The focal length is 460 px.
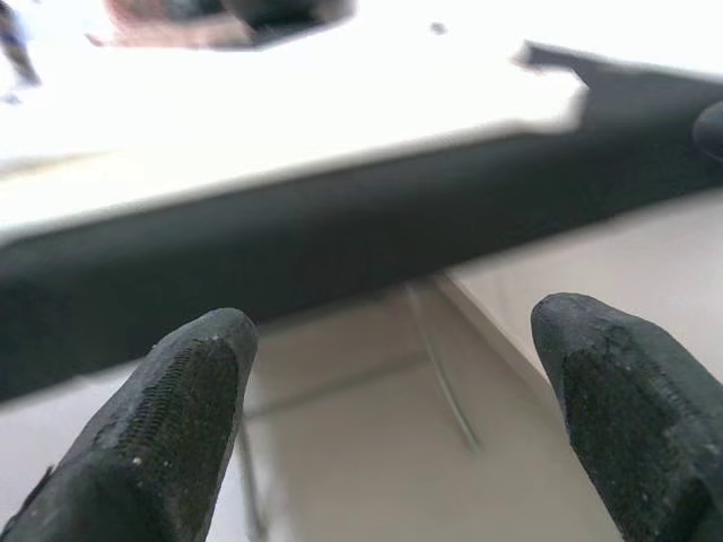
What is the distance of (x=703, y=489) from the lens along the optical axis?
57 mm

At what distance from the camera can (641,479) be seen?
0.214 ft

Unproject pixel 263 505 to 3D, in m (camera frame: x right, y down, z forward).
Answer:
(-0.199, 0.462, 0.894)

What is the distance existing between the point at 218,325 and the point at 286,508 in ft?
3.02

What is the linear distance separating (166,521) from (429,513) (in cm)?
89.6

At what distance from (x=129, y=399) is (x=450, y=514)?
0.90 m

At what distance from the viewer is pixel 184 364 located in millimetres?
73

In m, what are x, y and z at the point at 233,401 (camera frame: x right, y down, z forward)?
(-0.024, 0.024, 0.085)

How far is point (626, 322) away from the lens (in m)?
0.07

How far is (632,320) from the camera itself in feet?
0.25

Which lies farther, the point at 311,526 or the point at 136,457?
the point at 311,526

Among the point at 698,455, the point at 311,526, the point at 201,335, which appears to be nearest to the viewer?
the point at 698,455

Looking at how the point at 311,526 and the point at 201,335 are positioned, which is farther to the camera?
the point at 311,526

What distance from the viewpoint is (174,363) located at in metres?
0.07

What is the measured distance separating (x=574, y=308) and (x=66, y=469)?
0.09 meters

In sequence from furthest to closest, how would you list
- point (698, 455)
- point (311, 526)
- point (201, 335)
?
point (311, 526), point (201, 335), point (698, 455)

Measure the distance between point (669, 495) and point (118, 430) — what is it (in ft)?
0.24

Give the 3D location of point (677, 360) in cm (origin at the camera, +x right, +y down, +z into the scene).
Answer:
(4.5, 1.3, 6.6)

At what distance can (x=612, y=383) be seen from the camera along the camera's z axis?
71 millimetres

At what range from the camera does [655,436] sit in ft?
0.20

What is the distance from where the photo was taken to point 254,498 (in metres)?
0.91

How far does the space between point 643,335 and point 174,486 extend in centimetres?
7.3

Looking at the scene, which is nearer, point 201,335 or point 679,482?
point 679,482
